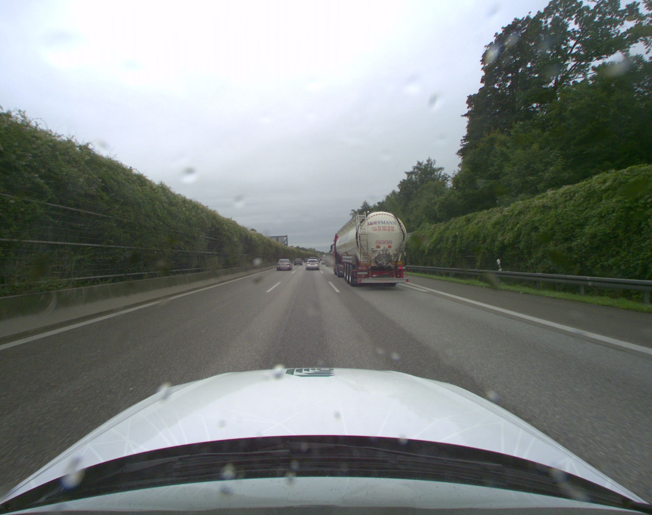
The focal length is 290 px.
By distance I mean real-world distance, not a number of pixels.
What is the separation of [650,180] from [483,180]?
1137cm

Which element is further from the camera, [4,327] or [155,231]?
[155,231]

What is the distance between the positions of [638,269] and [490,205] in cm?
1239

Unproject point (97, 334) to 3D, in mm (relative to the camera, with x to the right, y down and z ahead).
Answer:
(-4769, 1586, 5790)

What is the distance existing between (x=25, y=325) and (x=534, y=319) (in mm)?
11382

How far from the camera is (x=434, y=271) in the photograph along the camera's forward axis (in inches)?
1091

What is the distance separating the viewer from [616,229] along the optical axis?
1131 centimetres

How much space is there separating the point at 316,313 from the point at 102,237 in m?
7.48

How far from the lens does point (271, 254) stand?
47787 millimetres

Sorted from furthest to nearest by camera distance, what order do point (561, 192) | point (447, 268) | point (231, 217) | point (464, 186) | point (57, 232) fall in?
point (231, 217)
point (464, 186)
point (447, 268)
point (561, 192)
point (57, 232)

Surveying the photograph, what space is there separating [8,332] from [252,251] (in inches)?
1112

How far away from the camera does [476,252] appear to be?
19.5m

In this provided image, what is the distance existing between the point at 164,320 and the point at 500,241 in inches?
678

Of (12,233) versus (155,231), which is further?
(155,231)

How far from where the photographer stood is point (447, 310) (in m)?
8.59

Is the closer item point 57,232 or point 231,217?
point 57,232

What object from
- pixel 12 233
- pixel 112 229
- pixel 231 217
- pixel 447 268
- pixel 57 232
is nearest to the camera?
pixel 12 233

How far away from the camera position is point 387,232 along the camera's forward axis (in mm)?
13034

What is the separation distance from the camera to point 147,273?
11.6 m

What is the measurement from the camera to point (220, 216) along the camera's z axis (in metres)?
22.6

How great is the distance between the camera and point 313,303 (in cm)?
993

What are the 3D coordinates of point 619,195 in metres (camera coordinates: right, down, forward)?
(10.41, -2.20, 11.30)

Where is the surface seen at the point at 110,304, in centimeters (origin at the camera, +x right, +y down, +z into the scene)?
(-651, 141, 839)
